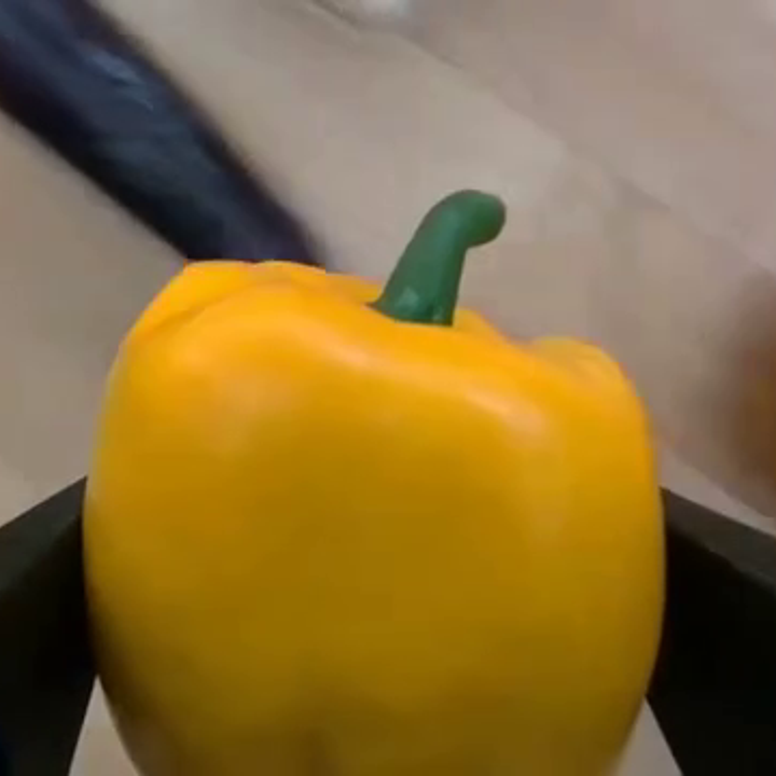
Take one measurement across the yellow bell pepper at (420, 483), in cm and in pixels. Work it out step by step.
True size ≈ 6.0 cm
Edge pixels: (91, 483), (656, 483)
Apparent size = 656 − 91 = 565 px
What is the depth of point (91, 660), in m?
0.086
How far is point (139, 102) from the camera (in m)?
0.184
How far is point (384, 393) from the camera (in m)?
0.065
